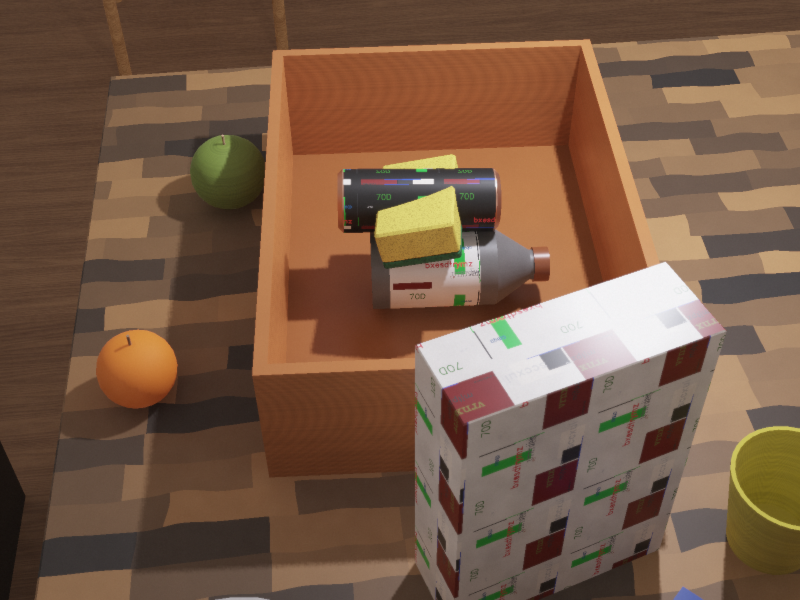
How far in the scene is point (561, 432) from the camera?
0.604 meters

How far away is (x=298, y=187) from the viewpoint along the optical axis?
1051mm

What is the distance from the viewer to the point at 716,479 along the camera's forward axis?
812 millimetres

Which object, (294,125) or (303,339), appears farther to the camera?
(294,125)

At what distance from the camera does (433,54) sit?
100.9cm

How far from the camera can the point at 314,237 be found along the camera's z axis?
3.281 ft

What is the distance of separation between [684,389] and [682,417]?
0.096 feet

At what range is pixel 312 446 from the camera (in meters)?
0.791

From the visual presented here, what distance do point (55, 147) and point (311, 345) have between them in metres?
1.684

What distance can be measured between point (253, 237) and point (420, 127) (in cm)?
20.4

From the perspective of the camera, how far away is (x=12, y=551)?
1657 mm

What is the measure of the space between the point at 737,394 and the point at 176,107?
0.650 metres

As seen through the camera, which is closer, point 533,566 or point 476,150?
point 533,566

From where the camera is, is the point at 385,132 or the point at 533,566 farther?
the point at 385,132

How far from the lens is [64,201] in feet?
7.425

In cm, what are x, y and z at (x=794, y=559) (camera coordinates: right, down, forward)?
(26.9, 17.7, 73.1)

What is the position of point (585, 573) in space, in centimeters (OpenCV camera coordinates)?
(12.9, 19.0, 74.5)
